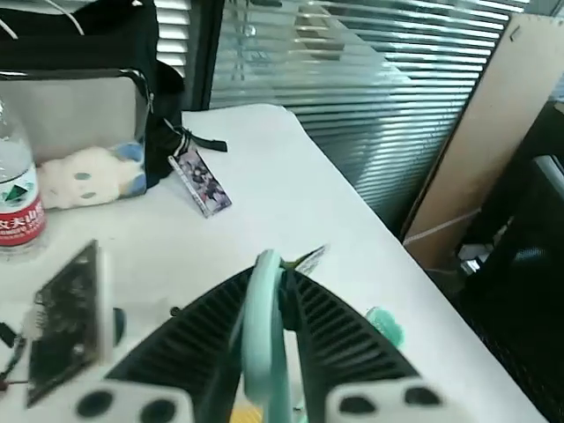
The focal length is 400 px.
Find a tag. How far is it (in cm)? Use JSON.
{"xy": [203, 185], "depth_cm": 55.9}
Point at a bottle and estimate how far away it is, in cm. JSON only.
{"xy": [13, 203], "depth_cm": 37.8}
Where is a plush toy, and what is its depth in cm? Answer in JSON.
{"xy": [84, 181], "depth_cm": 47.4}
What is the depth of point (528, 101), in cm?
105.8
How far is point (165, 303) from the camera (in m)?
0.44
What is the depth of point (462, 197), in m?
1.25
